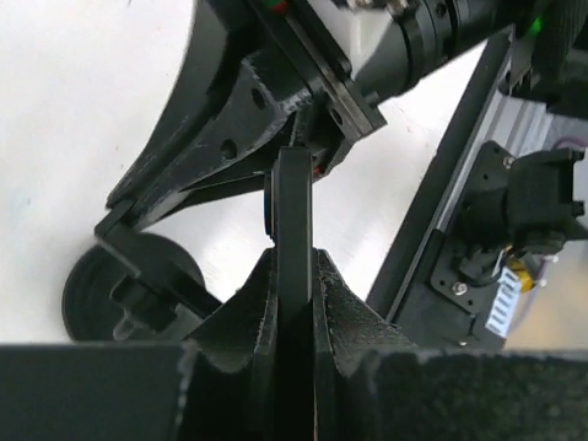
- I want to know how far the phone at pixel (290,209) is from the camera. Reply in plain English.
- The z-distance from the camera to the phone at pixel (290,209) is 116 mm.
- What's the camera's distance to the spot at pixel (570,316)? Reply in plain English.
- The camera sees the spot at pixel (570,316) at a depth of 561 mm.
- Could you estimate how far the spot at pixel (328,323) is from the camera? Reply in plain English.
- Measured from the camera, the spot at pixel (328,323) is 88 mm away.
